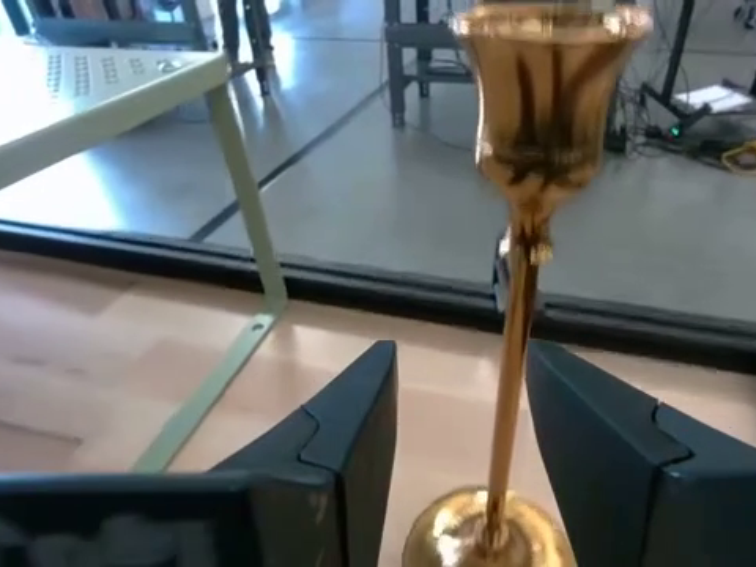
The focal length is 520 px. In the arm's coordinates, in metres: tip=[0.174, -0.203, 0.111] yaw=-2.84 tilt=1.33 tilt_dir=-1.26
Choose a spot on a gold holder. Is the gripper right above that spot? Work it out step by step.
Gold holder: pixel (529, 237)
Spot straight below the gripper: below the picture
Gap right in the picture ≈ 0.012 m
Gap up in the picture ≈ 0.011 m
Picture right, in the arm's axes = (cos(yaw), sin(yaw)) = (cos(-2.84), sin(-2.84)) = (-0.955, -0.297)
Picture up, in the arm's axes = (-sin(yaw), cos(yaw)) = (0.297, -0.955)
Move = gap right × picture right + gap up × picture up = 0.012 × (-0.955, -0.297) + 0.011 × (0.297, -0.955) = (-0.008, -0.014) m
New position = tip + move = (0.174, -0.203) + (-0.008, -0.014) = (0.166, -0.217) m
Distance to move = √((-0.008)² + (-0.014)²) = 0.016 m
Lined up (within 0.02 m)? 0.016 < 0.02, so yes
